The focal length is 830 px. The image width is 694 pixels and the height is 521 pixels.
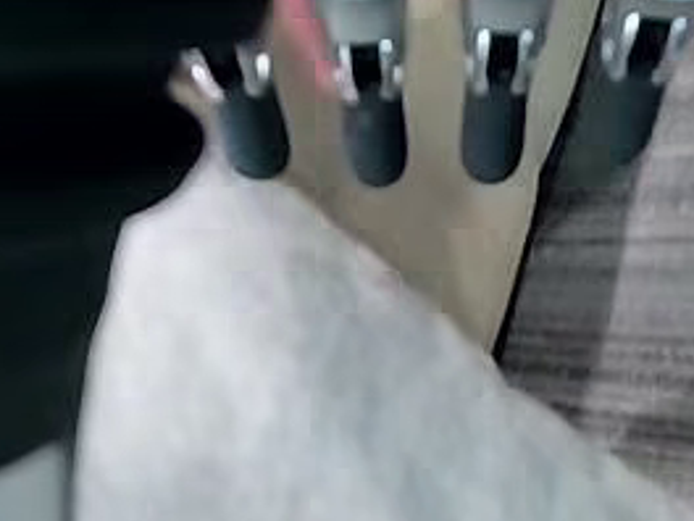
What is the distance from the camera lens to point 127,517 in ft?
0.449

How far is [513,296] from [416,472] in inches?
16.59

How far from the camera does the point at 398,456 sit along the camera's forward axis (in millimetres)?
158

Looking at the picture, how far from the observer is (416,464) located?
0.521ft

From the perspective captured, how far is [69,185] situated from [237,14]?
1.8 cm

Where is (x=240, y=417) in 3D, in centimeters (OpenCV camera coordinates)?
(-1.9, 2.8, 15.1)

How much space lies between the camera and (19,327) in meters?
0.060

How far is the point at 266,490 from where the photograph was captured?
0.481ft

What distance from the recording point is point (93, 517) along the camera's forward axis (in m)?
0.135

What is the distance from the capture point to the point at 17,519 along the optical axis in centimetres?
6.7

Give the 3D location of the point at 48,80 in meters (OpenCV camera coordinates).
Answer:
(-0.018, -0.011, 0.055)

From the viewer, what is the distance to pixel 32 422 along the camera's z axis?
0.064 m

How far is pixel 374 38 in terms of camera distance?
0.146 metres

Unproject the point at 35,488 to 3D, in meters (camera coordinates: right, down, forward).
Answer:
(-0.024, 0.018, 0.067)
